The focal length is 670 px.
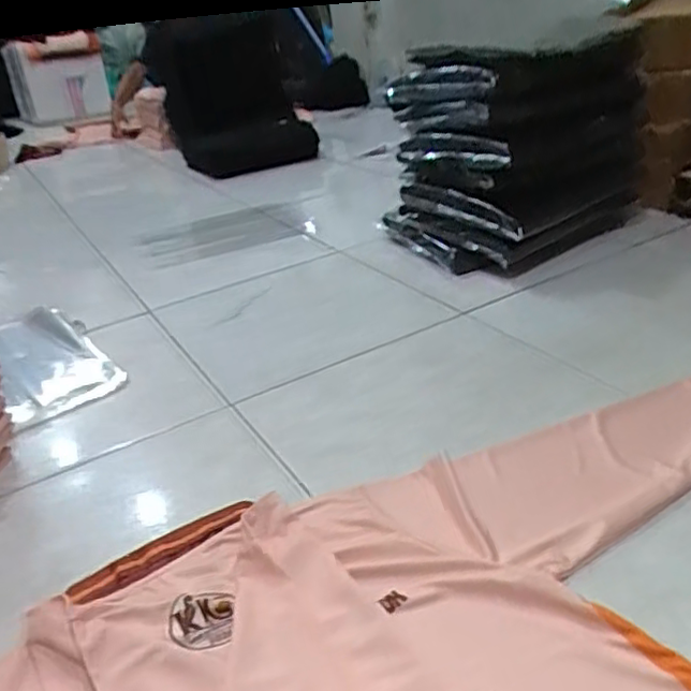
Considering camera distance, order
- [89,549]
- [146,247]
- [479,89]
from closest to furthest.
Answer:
[89,549] < [479,89] < [146,247]

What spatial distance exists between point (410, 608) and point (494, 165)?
761 millimetres

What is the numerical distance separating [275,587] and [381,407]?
0.331m

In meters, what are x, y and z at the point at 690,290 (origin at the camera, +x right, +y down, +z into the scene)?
(0.546, -0.087, 1.066)

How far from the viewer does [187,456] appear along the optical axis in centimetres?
83.2

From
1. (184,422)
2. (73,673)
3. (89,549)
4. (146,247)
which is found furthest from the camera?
(146,247)

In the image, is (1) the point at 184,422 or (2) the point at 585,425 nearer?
(2) the point at 585,425

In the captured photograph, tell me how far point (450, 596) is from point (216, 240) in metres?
1.207

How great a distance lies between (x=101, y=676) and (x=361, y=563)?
23.3 centimetres

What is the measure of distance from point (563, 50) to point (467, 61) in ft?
0.561

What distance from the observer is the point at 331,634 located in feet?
1.805

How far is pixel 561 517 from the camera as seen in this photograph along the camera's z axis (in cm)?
63.6

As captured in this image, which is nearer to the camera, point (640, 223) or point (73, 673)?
point (73, 673)

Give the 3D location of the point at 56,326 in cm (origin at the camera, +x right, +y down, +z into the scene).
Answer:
(-51.3, -3.3, 119.4)

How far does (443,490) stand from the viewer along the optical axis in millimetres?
691

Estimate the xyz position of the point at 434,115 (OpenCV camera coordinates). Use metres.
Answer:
(0.169, -0.439, 1.284)

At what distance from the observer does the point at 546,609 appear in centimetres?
54.8

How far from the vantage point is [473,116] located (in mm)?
1147

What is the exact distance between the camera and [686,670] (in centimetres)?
49.2

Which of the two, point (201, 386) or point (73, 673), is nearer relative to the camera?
point (73, 673)

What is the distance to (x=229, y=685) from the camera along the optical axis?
509mm

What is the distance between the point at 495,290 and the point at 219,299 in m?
0.519

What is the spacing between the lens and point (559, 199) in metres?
1.194
